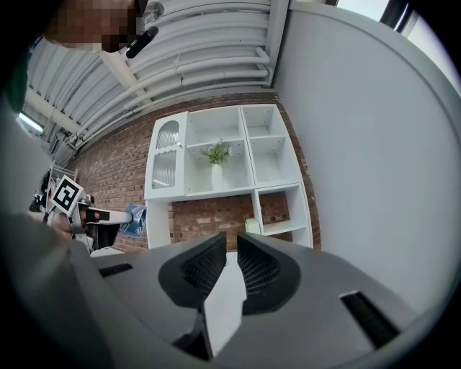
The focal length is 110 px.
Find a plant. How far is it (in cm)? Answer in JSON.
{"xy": [218, 151], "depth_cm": 65.5}
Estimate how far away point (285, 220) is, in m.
0.807
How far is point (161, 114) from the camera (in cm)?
124.2
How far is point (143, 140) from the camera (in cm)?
114.5
